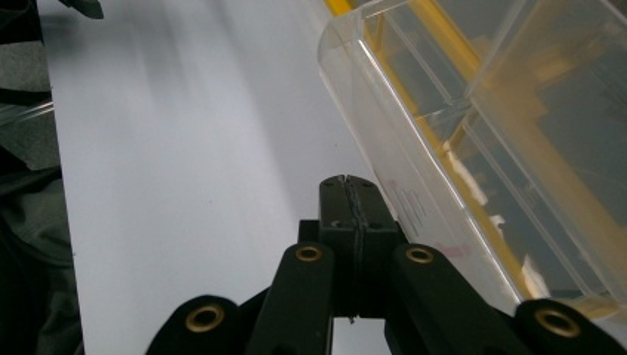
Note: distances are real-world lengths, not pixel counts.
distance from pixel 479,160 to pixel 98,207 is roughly 13 inches
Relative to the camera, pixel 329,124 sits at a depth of 12 inches.
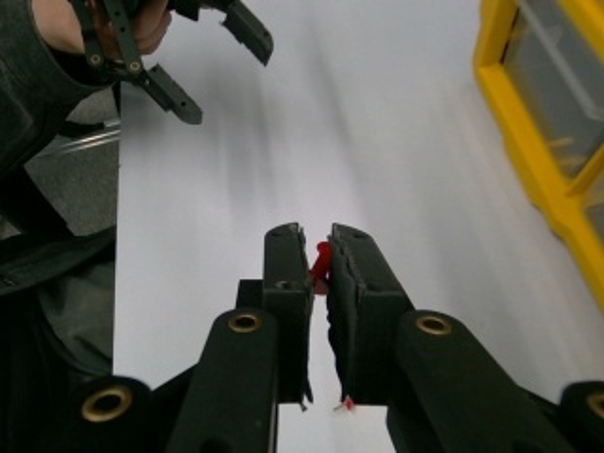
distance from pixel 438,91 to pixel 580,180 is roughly 6 inches
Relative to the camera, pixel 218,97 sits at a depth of 16 inches.
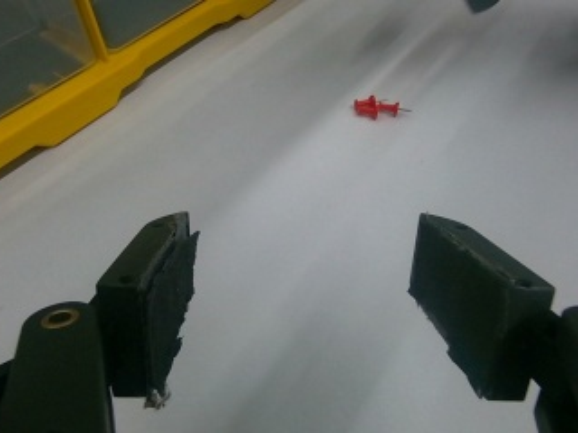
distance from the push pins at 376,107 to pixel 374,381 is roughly 7 inches
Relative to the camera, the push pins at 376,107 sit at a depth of 10 inches.
